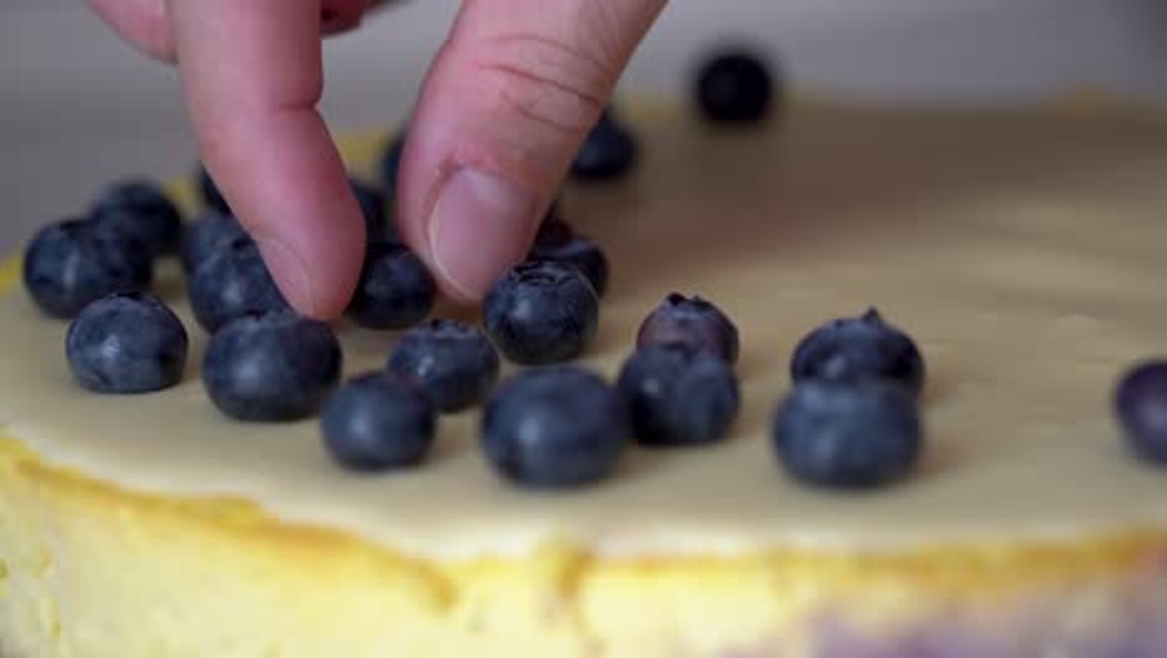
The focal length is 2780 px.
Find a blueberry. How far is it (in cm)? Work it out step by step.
Pixel: (849, 432)
Opposite edges: (774, 434), (921, 432)
Span in the image = √((921 - 774)² + (434 - 432)²) = 147 px
True span ≈ 1.6 cm
Depth = focal length × true span / span in the image = 2780 × 1.6 / 147 = 30.3 cm
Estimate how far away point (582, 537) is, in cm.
30.1
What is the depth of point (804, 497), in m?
0.305
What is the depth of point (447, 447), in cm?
32.1
